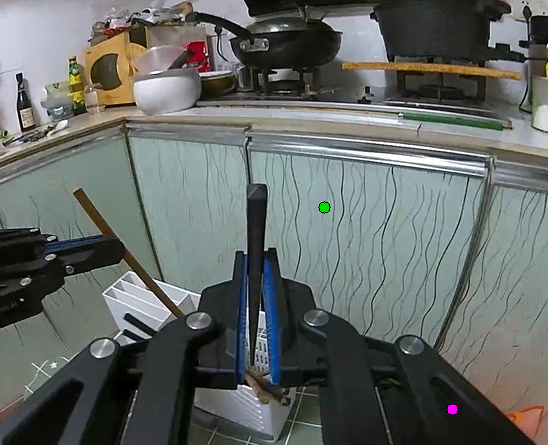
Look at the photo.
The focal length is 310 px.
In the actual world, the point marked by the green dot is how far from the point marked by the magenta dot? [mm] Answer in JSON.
{"result_mm": 522}

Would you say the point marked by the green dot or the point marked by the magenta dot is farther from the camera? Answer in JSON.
{"result": "point marked by the green dot"}

